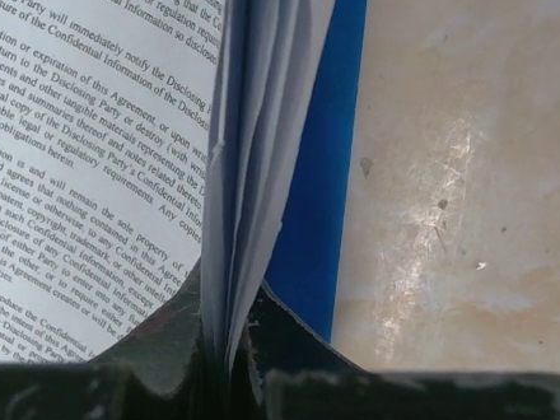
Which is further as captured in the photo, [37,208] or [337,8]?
[37,208]

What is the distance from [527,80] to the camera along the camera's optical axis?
0.16m

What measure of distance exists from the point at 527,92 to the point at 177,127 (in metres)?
0.10

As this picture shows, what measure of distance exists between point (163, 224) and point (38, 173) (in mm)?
47

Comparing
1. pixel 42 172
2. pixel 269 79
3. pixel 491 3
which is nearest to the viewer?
pixel 269 79

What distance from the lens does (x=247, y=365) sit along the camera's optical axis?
0.08 metres

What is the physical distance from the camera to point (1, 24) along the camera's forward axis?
0.17 metres

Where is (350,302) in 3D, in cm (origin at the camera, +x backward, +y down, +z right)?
(-17.9, 2.9, 2.2)

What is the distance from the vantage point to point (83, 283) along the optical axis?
19.2 centimetres

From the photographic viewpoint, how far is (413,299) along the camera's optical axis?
0.582 ft

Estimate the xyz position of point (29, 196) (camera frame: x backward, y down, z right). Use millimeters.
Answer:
(-186, -5, -87)

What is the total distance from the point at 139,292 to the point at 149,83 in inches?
2.83

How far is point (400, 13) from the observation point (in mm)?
156

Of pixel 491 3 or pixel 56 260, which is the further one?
pixel 56 260

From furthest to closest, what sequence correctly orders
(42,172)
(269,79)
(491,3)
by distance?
(42,172) > (491,3) > (269,79)

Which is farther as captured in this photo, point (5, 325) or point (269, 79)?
point (5, 325)

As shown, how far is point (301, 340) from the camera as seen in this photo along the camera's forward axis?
0.287 feet

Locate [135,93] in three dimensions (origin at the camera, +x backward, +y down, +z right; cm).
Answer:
(-17.3, -3.7, -4.6)

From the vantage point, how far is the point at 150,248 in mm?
186

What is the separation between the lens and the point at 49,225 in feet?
0.61

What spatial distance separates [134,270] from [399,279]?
0.09m

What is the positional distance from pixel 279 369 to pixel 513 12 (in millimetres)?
127

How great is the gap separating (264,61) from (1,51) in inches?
4.66
